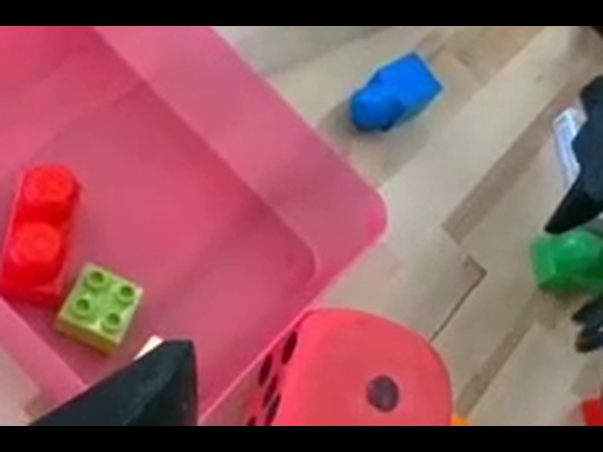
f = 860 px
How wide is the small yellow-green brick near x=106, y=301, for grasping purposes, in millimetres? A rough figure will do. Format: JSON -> {"estimate_mm": 33}
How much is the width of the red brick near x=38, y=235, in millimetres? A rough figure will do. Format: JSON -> {"estimate_mm": 32}
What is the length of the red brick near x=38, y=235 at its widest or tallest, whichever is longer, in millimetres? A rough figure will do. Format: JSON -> {"estimate_mm": 69}
